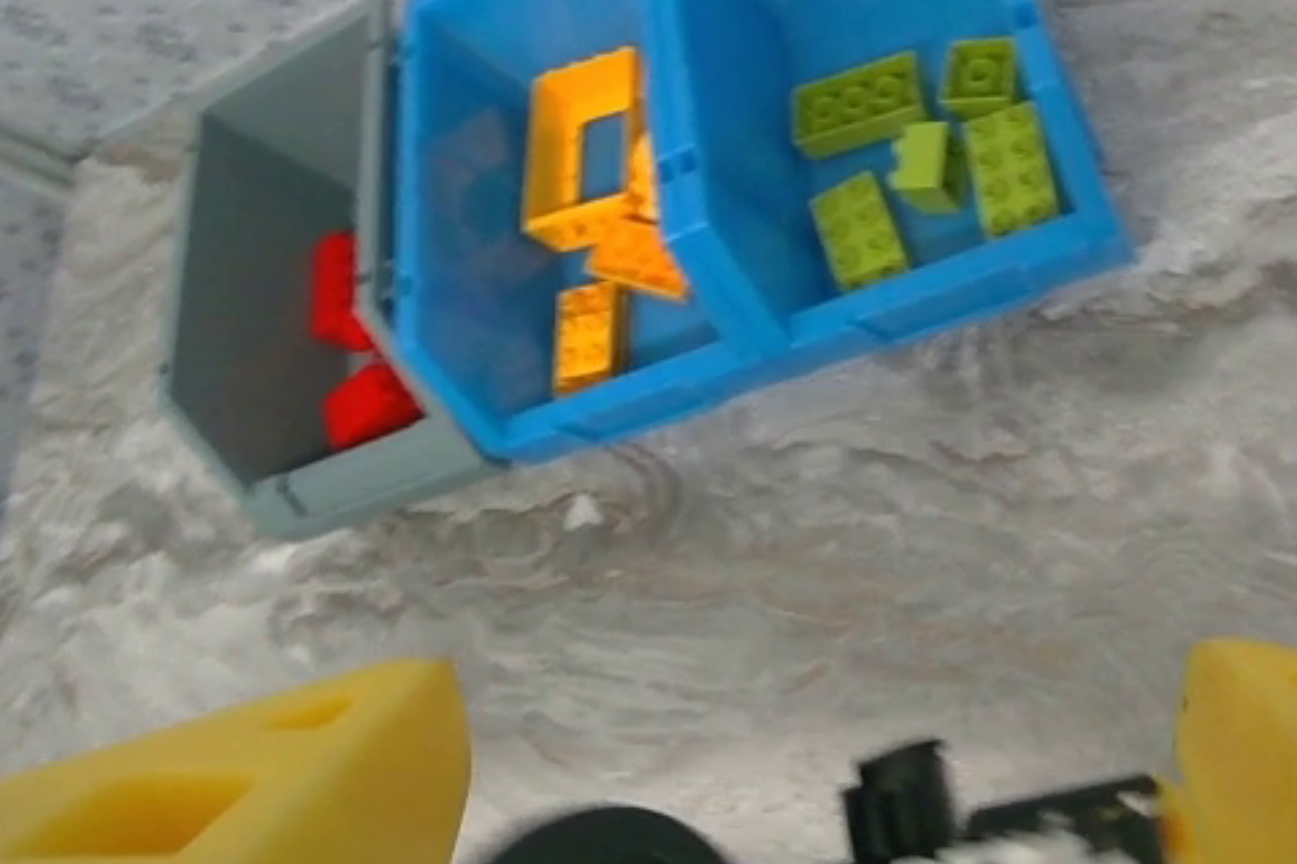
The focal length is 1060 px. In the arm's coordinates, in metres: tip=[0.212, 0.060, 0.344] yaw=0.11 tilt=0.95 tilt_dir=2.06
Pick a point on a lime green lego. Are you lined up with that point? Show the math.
Lime green lego: at (854, 106)
Going straight down, the gripper lands at: (1257, 735)
Gap right in the image ≈ -0.131 m
Gap up in the image ≈ 0.283 m
Image right, in the arm's axes = (cos(yaw), sin(yaw)) = (cos(0.11), sin(0.11)) = (0.994, 0.110)
Image up, in the arm's axes = (-sin(yaw), cos(yaw)) = (-0.110, 0.994)
Move = gap right * image right + gap up * image up = -0.131 * (0.994, 0.110) + 0.283 * (-0.110, 0.994) = (-0.161, 0.267) m
New position = tip + move = (0.212, 0.060) + (-0.161, 0.267) = (0.051, 0.327) m
Length of the move = sqrt((-0.161)^2 + 0.267^2) = 0.312 m
Lined up (within 0.02 m)? 0.312 >= 0.02, so no
